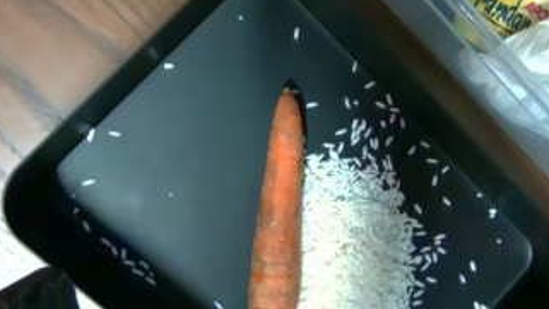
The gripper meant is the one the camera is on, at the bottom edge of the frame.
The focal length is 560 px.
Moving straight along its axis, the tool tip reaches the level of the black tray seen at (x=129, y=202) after 17.0 centimeters.
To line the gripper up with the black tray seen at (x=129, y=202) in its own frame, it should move 10.4 centimeters to the left and 10.8 centimeters down.
